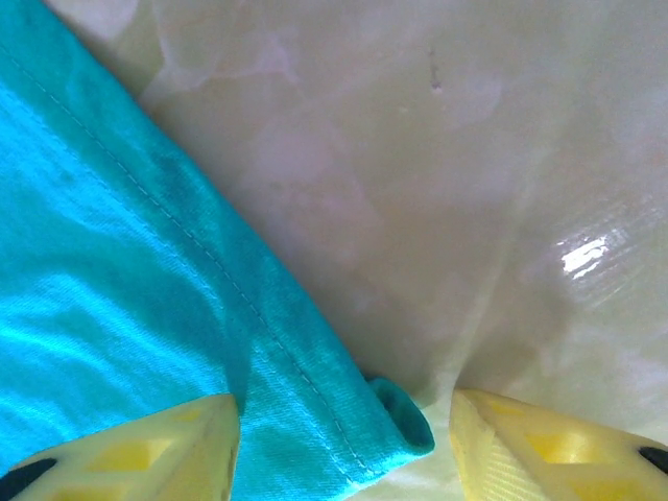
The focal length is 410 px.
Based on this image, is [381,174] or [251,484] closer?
[381,174]

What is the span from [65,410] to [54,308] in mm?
33

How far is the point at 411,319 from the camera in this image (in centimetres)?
8.6

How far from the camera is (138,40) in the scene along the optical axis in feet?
0.244

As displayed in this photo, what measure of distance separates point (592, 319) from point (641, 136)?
0.035 m

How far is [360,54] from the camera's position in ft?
0.228

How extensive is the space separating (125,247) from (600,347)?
101 millimetres

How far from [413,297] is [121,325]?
6.6cm

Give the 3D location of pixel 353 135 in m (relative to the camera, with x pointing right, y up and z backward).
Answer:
(0.003, 0.021, -0.074)

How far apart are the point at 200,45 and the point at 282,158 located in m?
0.025

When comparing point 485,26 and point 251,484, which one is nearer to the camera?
point 485,26

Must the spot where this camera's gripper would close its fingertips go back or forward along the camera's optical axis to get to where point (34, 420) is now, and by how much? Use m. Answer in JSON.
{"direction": "forward", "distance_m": 0.018}

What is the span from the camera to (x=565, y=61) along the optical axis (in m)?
0.065

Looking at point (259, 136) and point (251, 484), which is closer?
point (259, 136)

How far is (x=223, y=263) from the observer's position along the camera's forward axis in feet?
0.274

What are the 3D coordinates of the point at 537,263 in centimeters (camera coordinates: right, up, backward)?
(3.8, -0.2, -7.7)

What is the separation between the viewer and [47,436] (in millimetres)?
113

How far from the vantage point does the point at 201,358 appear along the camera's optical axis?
0.300ft

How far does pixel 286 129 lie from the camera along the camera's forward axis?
0.249 feet

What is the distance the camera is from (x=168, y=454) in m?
0.066

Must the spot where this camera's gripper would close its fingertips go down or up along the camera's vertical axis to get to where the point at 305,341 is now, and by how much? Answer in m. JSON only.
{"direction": "up", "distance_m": 0.018}

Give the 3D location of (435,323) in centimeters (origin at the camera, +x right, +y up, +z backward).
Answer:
(2.1, -1.5, -8.5)

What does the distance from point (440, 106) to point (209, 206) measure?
0.156ft

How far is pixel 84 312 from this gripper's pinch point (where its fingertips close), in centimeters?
6.5

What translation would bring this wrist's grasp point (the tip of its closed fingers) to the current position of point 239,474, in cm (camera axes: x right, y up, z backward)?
(-2.6, -2.0, -0.8)
